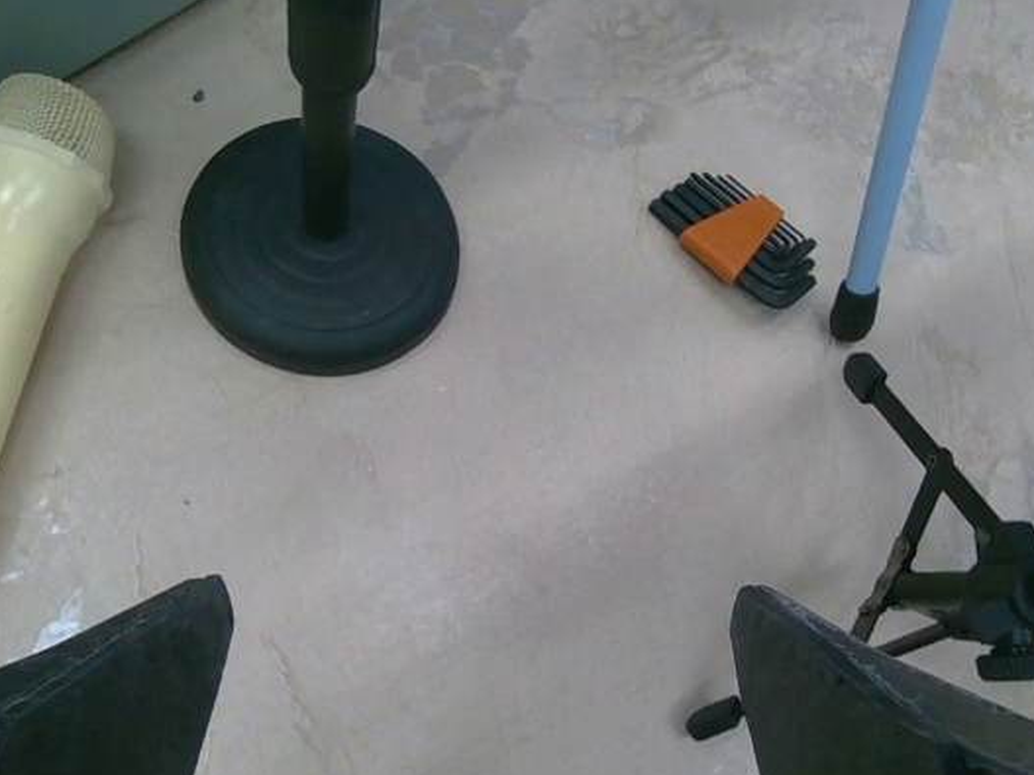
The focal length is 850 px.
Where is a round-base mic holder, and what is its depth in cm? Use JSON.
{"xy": [328, 307], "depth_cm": 32.3}
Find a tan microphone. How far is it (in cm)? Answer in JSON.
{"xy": [34, 150], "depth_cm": 28.4}
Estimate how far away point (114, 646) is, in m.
0.106
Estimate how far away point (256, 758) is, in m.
0.291
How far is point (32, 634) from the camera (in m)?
0.285
